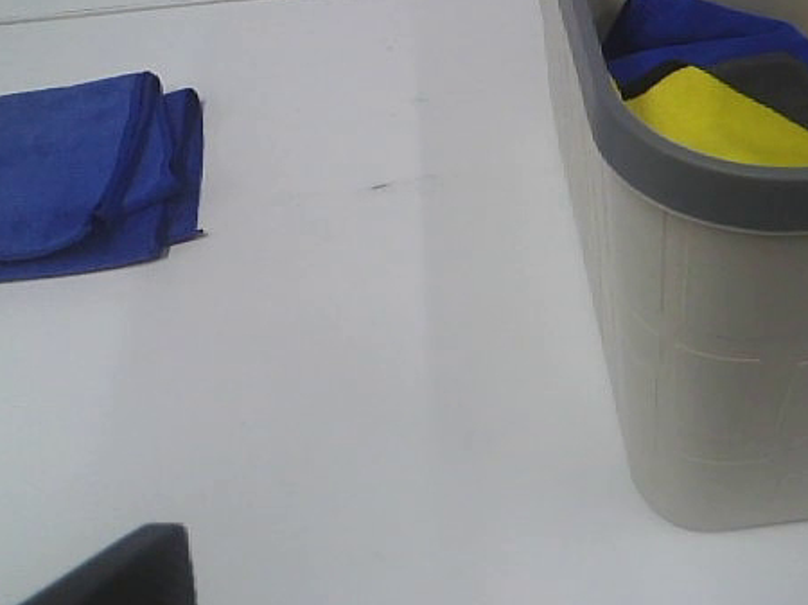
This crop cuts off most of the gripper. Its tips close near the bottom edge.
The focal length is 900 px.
end effector tip to the yellow cloth @ (729, 122) distance: 384 mm
